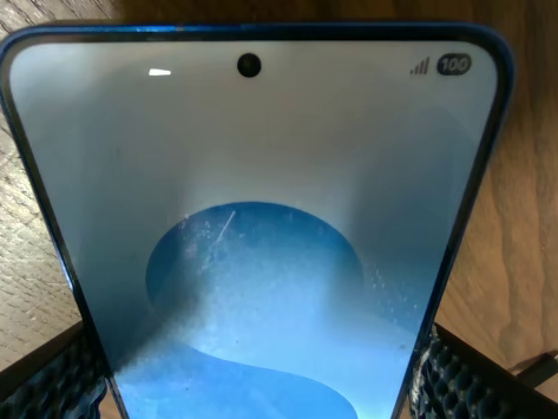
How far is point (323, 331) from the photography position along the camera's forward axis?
8.2 centimetres

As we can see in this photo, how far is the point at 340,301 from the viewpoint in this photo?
7.8cm

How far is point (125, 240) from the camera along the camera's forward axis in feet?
0.23

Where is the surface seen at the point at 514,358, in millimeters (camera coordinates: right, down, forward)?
(127, 80, 212)

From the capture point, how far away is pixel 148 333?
82 millimetres

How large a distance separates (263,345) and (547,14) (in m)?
0.10

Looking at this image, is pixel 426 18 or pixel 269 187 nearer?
pixel 269 187

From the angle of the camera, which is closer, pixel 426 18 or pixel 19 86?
pixel 19 86

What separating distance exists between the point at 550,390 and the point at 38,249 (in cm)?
29.9

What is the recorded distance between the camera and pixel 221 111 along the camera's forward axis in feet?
0.19

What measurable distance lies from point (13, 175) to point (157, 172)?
5.7cm

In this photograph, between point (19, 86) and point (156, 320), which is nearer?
point (19, 86)

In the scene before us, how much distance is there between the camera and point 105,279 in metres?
0.07

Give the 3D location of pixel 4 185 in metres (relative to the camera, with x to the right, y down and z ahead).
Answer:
(-0.072, -0.006, 0.096)

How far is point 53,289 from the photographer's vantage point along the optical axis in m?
0.12

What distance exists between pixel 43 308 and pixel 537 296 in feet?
0.67

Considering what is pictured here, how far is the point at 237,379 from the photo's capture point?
90mm

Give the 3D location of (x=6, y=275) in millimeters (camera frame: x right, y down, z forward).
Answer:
(-85, 21, 114)

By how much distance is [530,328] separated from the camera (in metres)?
0.20

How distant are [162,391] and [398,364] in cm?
5.6
